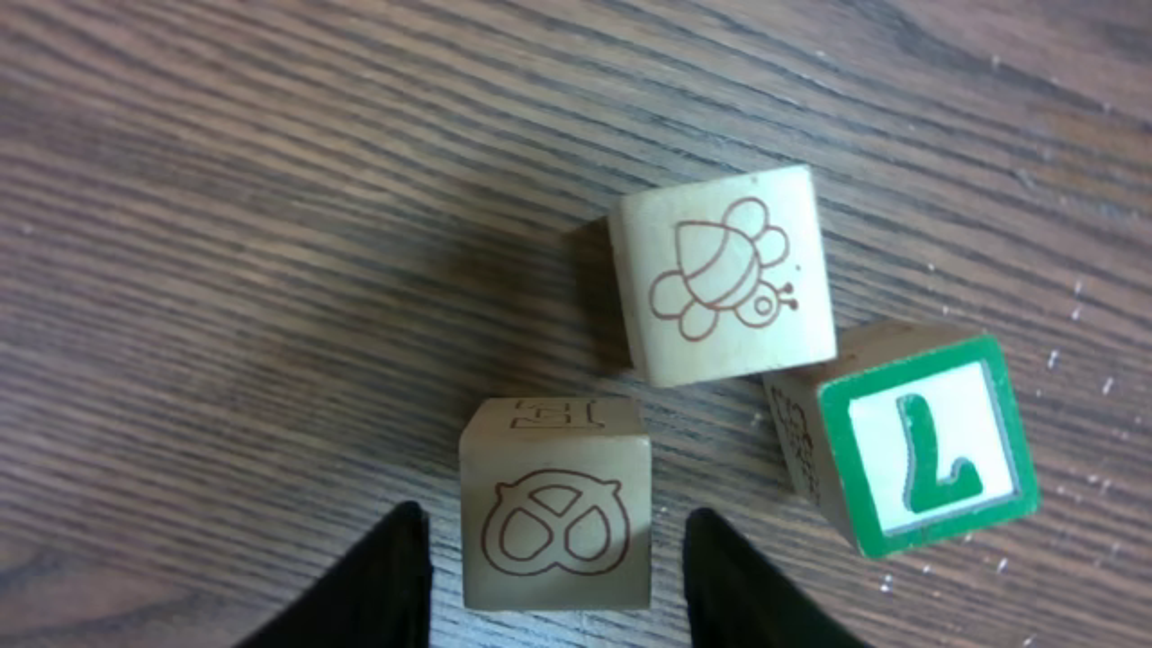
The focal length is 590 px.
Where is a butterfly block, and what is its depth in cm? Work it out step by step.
Position in the image: (553, 450)
Edges: (461, 504), (650, 504)
Apparent size = 650 - 461 = 189 px
Physical size ~ 2.8 cm
Distance from the camera = focal length * physical size / apparent size = 590 * 2.8 / 189 = 8.7 cm
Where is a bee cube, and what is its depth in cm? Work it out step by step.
Position in the image: (722, 276)
Edges: (707, 183), (739, 375)
Apparent size = sqrt((739 - 707)**2 + (375 - 183)**2) = 195 px
Physical size ~ 2.9 cm
Distance from the camera = focal length * physical size / apparent size = 590 * 2.9 / 195 = 8.8 cm
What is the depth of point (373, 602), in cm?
6.5
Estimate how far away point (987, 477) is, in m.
0.089
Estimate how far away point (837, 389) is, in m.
0.089
